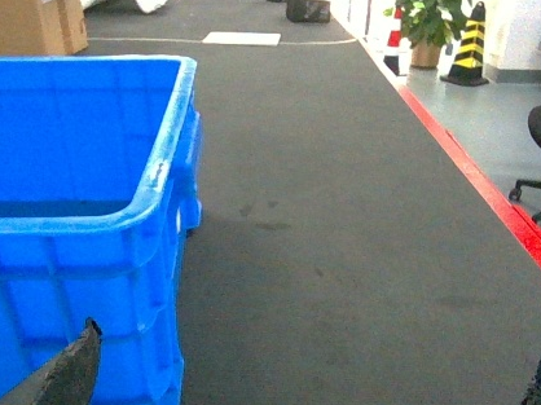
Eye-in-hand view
Operator: What depth would a depth sensor at the camera report for the surface at x=34, y=96? (in inches) A rough figure will do. Answer in JSON.
Robot: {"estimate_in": 21}
Operator: What is the depth value of the surface at x=228, y=152? (in inches) A rough figure will do. Answer in JSON.
Robot: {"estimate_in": 30}
Operator: Point to any box, then give the depth in inches. Answer in JSON.
Robot: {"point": [1, 240], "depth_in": 10}
